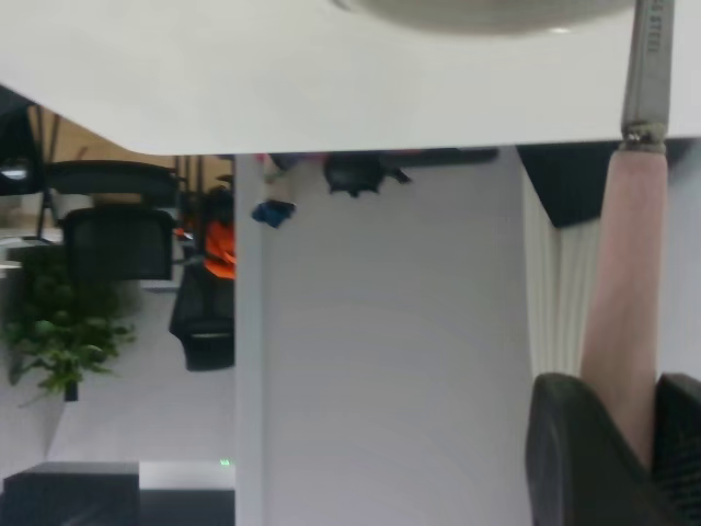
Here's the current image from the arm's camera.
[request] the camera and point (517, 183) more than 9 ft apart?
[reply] No
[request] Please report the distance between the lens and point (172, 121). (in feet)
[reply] 1.9
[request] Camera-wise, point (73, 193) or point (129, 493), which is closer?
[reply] point (73, 193)
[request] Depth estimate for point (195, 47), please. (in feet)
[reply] 1.4
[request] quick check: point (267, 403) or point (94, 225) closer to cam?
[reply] point (267, 403)
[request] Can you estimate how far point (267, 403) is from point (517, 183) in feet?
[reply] 2.4
